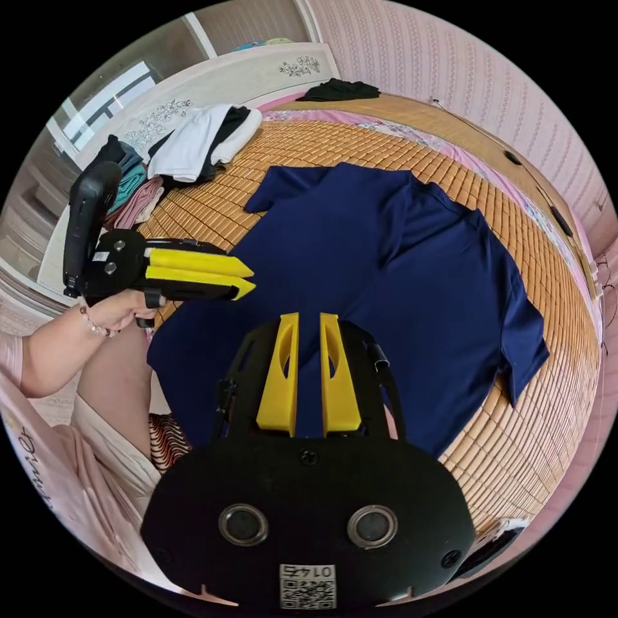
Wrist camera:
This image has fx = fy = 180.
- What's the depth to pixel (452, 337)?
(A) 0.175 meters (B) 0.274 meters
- A
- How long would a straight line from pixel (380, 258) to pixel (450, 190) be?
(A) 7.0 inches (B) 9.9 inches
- B
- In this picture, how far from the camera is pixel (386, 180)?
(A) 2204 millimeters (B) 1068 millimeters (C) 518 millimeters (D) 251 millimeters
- D
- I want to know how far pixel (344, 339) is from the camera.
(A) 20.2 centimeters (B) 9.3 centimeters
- B
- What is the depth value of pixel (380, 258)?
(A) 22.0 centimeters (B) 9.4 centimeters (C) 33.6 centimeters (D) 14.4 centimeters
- A
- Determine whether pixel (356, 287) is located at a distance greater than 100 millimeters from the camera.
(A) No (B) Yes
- B
